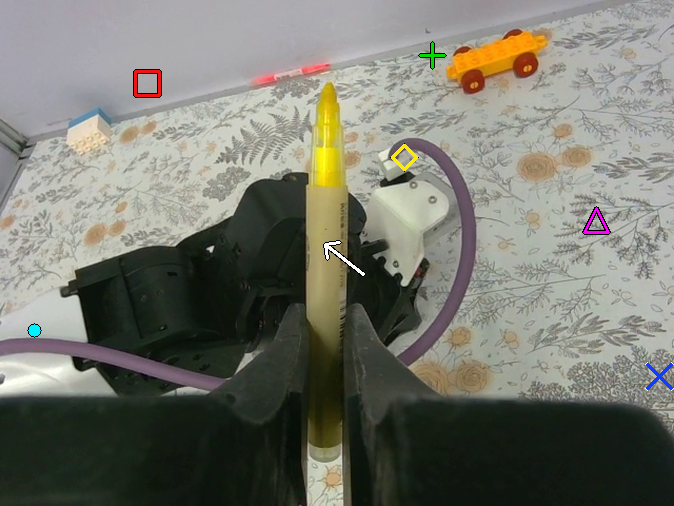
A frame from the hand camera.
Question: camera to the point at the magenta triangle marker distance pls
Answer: 44.9 cm.

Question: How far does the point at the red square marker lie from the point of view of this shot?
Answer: 77.2 cm.

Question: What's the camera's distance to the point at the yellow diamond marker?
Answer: 32.5 cm.

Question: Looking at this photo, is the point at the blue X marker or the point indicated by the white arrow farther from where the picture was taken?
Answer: The point at the blue X marker.

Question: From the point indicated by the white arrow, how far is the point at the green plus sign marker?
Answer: 60.1 cm.

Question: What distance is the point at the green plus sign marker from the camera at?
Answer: 63.5 cm.

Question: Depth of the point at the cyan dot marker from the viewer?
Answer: 22.9 cm.

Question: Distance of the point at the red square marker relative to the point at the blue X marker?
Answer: 81.0 cm.

